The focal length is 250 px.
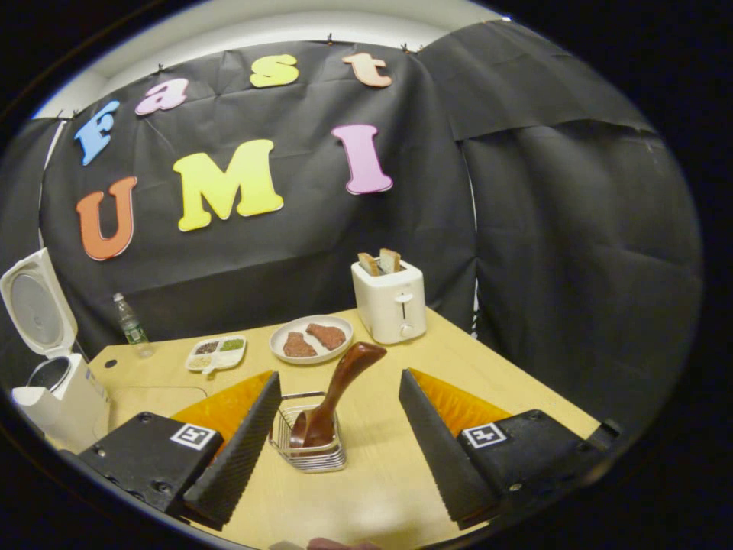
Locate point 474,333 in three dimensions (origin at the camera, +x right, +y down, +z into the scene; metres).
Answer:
(0.507, 0.300, 1.036)

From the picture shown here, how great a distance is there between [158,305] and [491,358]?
3.078ft

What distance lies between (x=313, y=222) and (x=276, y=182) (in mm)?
195

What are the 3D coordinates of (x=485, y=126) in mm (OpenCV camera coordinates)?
(467, -626, 677)

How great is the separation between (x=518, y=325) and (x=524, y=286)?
174mm

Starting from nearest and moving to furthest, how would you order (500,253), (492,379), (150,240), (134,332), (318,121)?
(492,379) → (134,332) → (150,240) → (318,121) → (500,253)

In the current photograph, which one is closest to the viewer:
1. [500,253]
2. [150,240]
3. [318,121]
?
[150,240]

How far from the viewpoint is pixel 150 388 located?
12.96 inches

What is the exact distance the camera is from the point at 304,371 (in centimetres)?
43.7

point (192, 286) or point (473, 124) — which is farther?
point (473, 124)

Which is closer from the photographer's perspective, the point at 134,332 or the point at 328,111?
the point at 134,332

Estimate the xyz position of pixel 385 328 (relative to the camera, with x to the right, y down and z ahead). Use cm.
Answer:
(4.0, 12.4, 49.1)

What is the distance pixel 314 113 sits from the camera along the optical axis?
0.682 metres

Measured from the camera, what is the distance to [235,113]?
23.27 inches

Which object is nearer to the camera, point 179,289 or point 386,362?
point 386,362

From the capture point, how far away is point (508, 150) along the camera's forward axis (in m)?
0.652

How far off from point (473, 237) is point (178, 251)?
3.505 ft

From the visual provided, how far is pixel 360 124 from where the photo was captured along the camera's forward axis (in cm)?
72.1

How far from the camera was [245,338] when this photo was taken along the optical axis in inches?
22.44

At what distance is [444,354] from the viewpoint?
0.444 m

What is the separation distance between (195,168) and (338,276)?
645 mm

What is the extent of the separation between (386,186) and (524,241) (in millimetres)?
527

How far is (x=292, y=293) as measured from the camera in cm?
74.6
